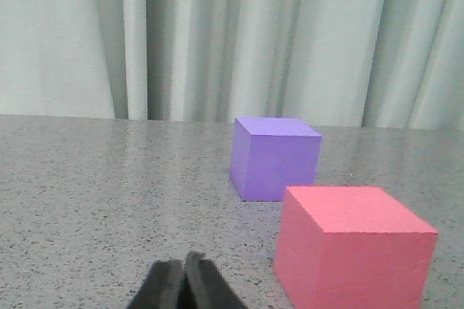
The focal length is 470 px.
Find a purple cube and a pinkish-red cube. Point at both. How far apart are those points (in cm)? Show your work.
Purple cube: pixel (274, 157), depth ~ 39.0 cm
Pinkish-red cube: pixel (353, 255), depth ~ 23.5 cm
Difference across the image ~ 5.8 cm
Depth difference = 39.0 - 23.5 = 15.5 cm
Distance = sqrt(difference across the image**2 + depth difference**2) = sqrt(5.8**2 + 15.5**2) = 16.5 cm
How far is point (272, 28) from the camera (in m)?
0.63
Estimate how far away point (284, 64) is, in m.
0.68
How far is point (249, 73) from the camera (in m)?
0.65
